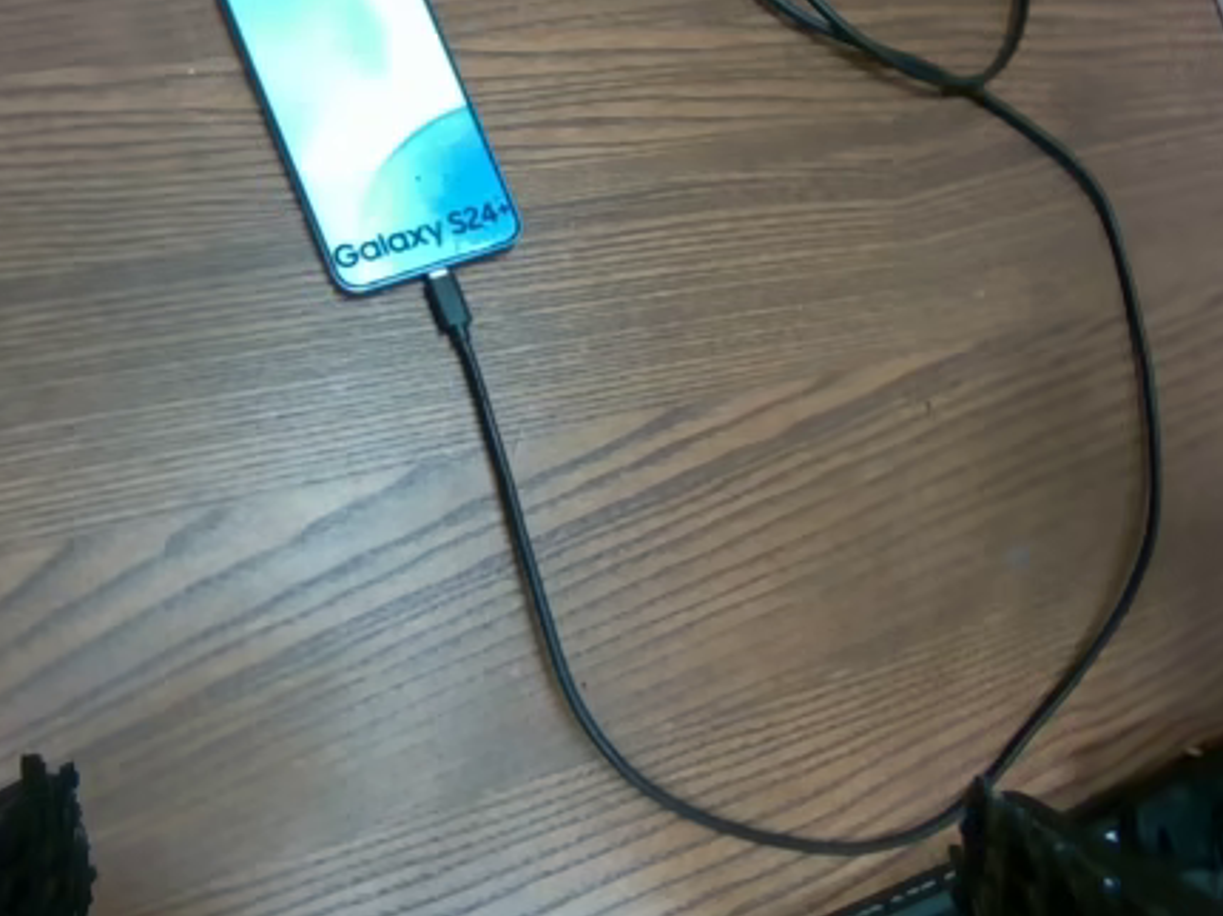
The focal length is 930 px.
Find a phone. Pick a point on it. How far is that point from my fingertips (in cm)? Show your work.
Where the fingertips would meet: at (522, 829), depth ≈ 9.5 cm
Phone: at (379, 135), depth ≈ 34.0 cm
Ahead = object depth - fingertip depth = 34.0 - 9.5 = 24.5 cm
Right of the fingertips ≈ -5.5 cm
Down from the fingertips ≈ -16.9 cm
Distance = √(ahead² + right² + down²) = √(24.5² + (-5.5)² + (-16.9)²) = 30.3 cm
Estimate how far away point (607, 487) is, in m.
0.353
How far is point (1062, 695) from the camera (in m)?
0.394
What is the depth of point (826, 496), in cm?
37.9
